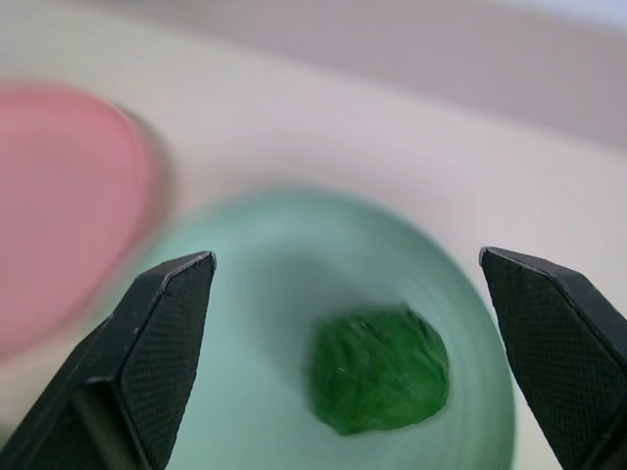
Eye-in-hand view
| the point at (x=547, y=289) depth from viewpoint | 7.4 centimetres |
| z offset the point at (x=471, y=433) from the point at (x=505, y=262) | 8.4 centimetres |
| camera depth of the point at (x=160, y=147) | 26.9 centimetres |
